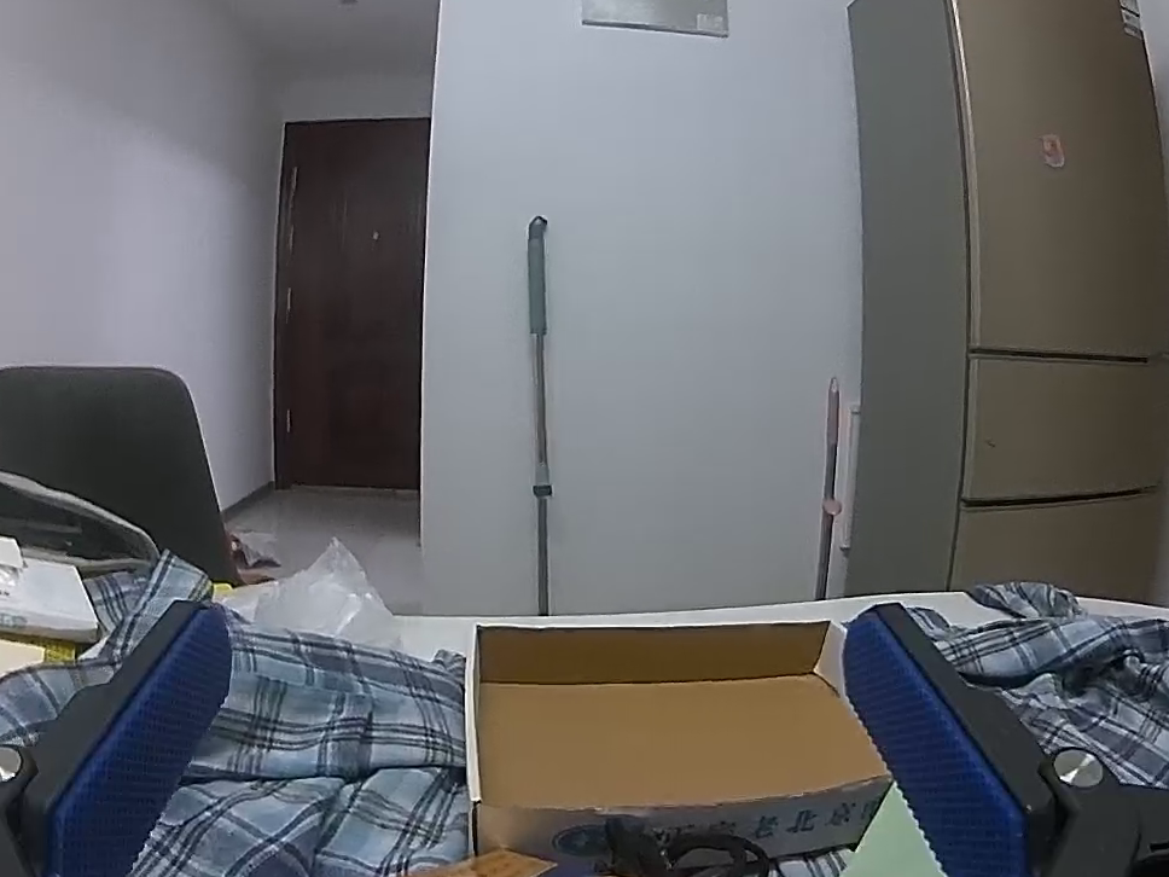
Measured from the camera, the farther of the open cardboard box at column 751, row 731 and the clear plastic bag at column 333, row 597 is the clear plastic bag.
